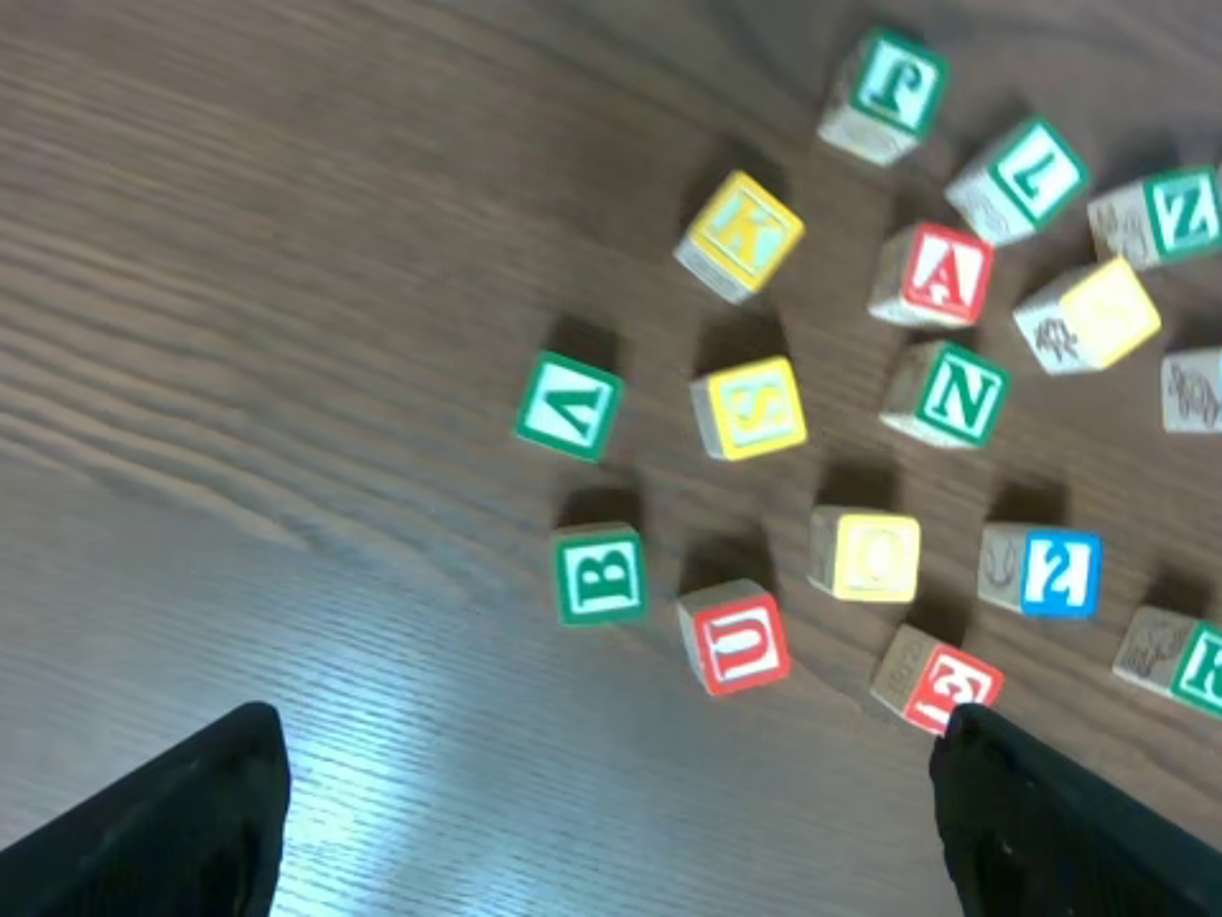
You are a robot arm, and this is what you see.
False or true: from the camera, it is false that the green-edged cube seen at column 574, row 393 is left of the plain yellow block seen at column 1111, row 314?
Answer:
false
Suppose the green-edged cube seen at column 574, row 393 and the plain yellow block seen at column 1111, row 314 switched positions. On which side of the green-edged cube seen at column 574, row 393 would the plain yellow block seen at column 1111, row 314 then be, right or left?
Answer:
left
